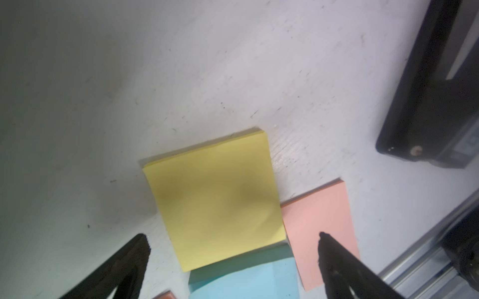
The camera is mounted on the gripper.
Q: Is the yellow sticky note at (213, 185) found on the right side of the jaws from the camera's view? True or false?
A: false
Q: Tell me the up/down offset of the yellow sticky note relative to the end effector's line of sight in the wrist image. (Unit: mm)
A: up by 16 millimeters
